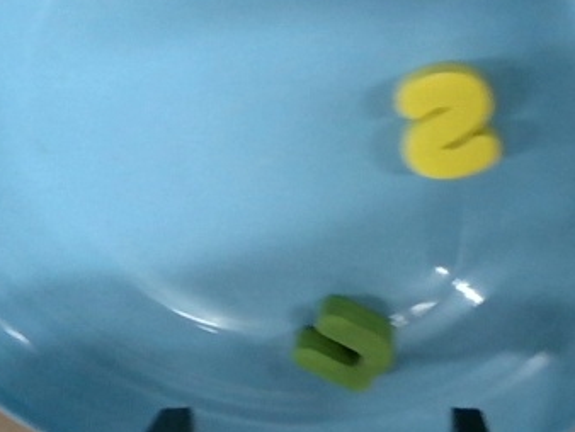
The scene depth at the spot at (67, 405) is 19 cm.
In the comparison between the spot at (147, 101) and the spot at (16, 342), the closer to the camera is the spot at (147, 101).
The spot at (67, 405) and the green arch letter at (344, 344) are 8 cm apart.
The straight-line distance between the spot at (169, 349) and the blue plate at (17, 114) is 7 cm.
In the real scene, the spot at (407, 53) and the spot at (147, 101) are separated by 6 cm, point to point.
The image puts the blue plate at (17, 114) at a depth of 16 cm.
